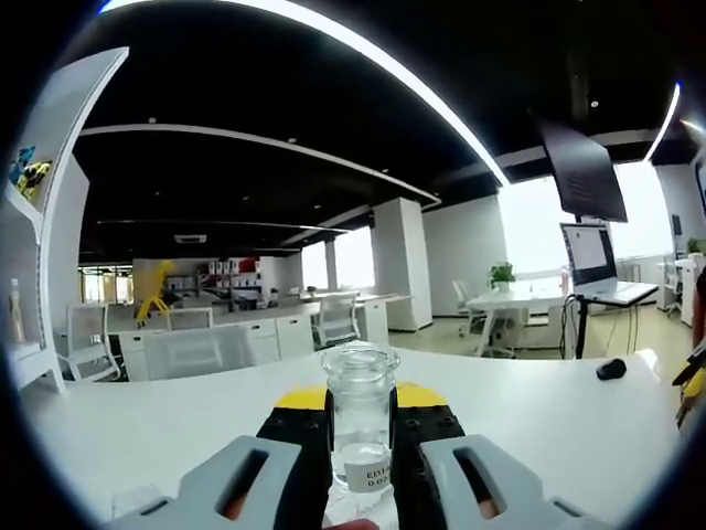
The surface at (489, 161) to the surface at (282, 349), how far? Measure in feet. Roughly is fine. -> roughly 12 feet
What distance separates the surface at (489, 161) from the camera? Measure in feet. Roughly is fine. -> 9 feet from the camera.
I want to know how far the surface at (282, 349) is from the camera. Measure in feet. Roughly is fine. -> Approximately 7 feet.
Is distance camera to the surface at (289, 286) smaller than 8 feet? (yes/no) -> No
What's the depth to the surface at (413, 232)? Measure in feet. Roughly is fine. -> Close to 14 feet.
